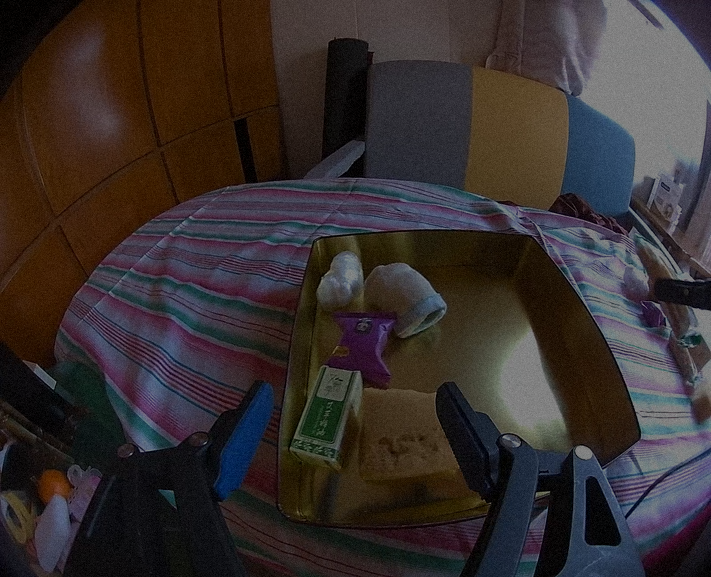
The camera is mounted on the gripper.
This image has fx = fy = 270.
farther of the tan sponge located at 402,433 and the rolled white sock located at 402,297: rolled white sock
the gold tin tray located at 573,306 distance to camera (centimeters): 21.2
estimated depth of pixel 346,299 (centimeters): 26.3
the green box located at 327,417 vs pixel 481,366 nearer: green box located at 327,417
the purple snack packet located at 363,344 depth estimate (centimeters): 21.7
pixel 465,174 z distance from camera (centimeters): 81.6
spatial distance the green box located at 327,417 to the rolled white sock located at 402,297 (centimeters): 12.5
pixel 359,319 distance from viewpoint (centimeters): 23.4
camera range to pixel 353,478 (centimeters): 17.1
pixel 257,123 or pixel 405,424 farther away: pixel 257,123
